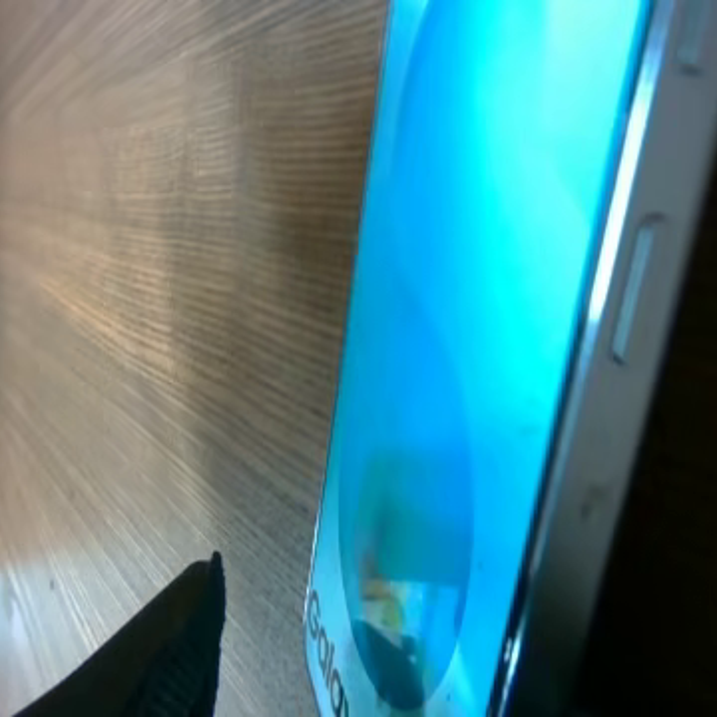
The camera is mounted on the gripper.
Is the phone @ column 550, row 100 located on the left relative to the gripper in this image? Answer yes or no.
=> No
